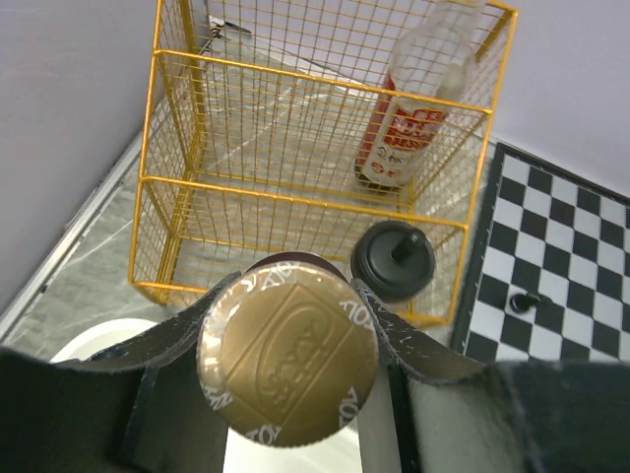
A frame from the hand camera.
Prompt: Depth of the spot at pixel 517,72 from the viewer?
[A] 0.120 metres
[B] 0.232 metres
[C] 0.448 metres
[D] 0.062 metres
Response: [C] 0.448 metres

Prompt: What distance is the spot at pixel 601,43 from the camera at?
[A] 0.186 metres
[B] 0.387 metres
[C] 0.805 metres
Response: [B] 0.387 metres

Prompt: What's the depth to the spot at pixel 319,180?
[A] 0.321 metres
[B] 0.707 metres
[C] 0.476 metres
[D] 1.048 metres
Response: [C] 0.476 metres

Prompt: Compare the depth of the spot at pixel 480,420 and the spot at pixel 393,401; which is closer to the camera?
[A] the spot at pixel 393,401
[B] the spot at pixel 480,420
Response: [B] the spot at pixel 480,420

